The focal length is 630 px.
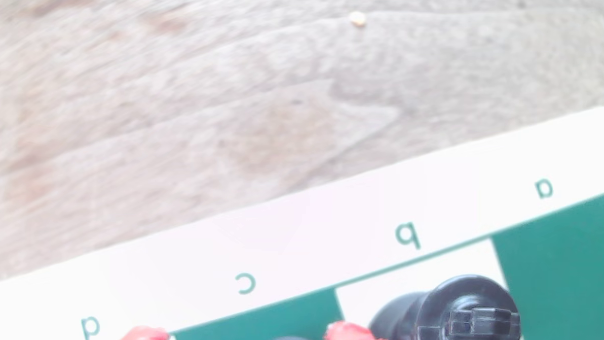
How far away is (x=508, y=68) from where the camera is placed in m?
0.158

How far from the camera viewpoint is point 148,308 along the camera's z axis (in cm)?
13.8

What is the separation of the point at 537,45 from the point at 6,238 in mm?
152

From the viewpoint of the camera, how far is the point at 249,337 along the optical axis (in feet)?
0.443

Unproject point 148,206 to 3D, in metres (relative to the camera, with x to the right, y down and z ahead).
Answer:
(-0.037, 0.009, 0.147)

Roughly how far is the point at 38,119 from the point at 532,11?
5.59 inches

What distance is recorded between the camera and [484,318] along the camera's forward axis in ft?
0.269

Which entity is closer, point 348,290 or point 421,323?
point 421,323

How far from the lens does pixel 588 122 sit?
151mm

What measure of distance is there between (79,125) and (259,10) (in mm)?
57

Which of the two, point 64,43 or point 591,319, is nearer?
point 591,319

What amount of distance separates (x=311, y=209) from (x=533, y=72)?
2.85 inches

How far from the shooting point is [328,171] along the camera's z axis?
14.9cm

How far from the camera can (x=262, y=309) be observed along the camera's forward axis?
0.137 m

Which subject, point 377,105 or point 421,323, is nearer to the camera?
point 421,323

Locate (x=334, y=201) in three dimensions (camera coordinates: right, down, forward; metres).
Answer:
(0.007, 0.007, 0.145)

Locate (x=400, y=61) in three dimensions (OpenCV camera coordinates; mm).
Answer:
(26, -28, 159)

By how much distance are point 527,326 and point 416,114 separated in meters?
0.059

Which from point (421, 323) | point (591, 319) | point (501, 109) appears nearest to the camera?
point (421, 323)

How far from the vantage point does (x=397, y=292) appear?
138mm

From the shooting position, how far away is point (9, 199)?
149 millimetres

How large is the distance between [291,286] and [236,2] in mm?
79

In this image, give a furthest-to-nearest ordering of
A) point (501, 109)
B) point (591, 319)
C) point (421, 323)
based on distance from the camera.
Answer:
1. point (501, 109)
2. point (591, 319)
3. point (421, 323)
